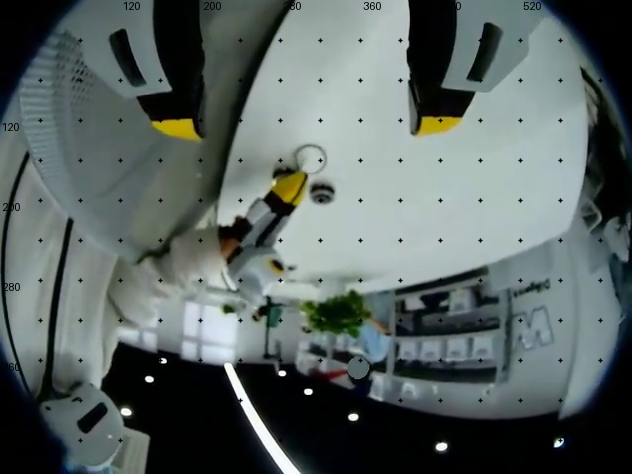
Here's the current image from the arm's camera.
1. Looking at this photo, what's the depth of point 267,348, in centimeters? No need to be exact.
217 centimeters.
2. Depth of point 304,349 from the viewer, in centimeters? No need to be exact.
436 centimeters.
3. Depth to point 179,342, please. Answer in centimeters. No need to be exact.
396 centimeters.
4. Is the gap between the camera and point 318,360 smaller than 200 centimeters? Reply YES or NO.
NO.
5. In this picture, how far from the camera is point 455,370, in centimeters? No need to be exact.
165 centimeters.
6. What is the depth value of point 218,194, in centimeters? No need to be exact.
42 centimeters.
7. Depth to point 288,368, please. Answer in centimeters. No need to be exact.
484 centimeters.
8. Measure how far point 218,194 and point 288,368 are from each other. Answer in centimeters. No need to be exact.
586 centimeters.
